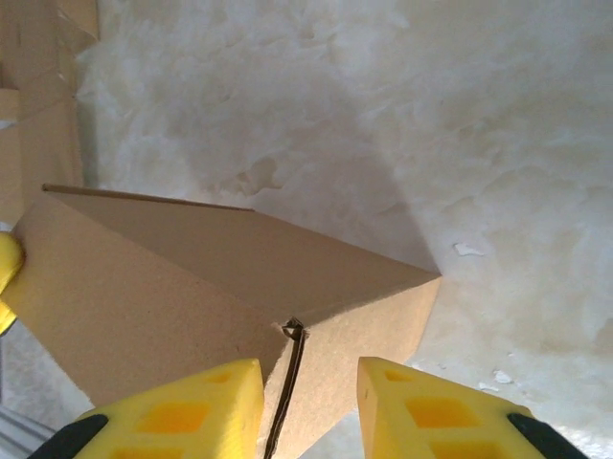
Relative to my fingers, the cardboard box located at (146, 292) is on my left.
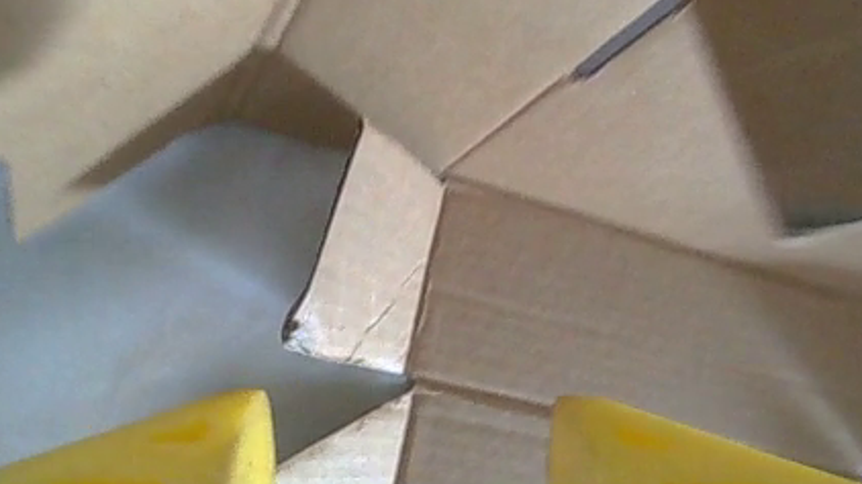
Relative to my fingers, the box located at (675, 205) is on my right.
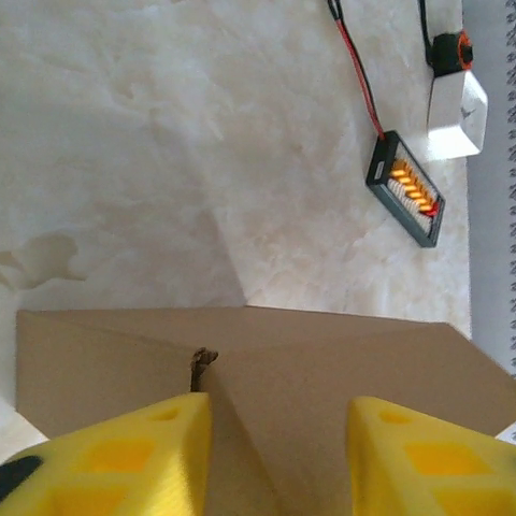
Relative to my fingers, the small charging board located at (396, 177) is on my right.
